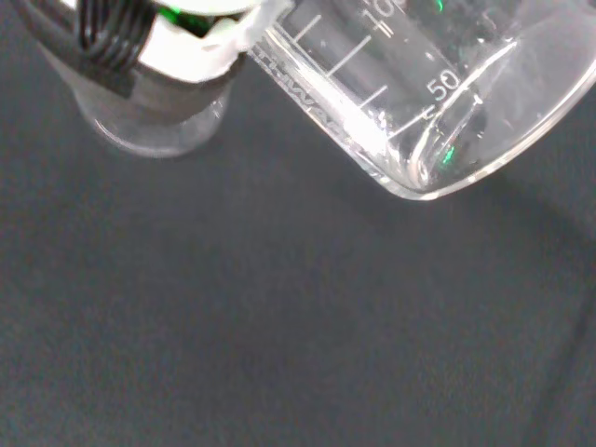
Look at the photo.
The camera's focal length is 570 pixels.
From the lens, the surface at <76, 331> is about 22.3 centimetres away.
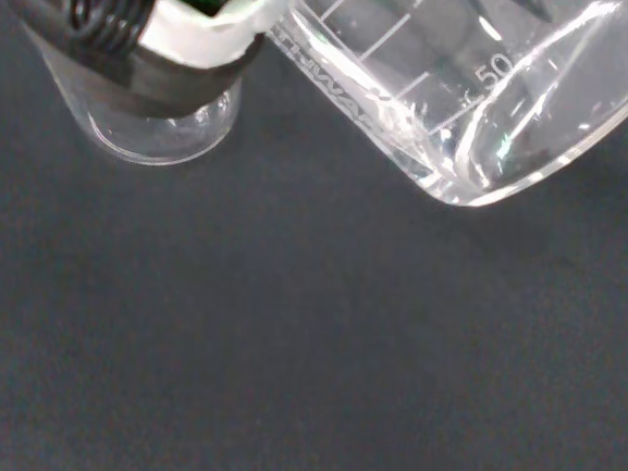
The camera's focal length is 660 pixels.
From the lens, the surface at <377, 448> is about 22.4 centimetres away.
